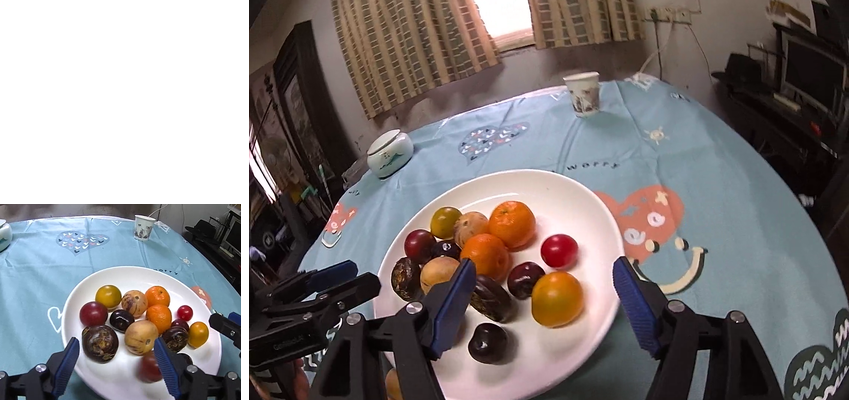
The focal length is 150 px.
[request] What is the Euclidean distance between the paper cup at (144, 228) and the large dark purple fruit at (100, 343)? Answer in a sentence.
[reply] It's about 42.0 centimetres.
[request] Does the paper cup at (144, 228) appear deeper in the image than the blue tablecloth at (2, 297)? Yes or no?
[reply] yes
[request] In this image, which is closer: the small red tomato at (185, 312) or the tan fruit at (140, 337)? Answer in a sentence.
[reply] That would be the tan fruit.
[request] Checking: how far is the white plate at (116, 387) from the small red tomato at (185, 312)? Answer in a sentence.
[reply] That's roughly 16.4 centimetres.
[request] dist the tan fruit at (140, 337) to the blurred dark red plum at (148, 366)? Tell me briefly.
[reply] Approximately 3.7 centimetres.
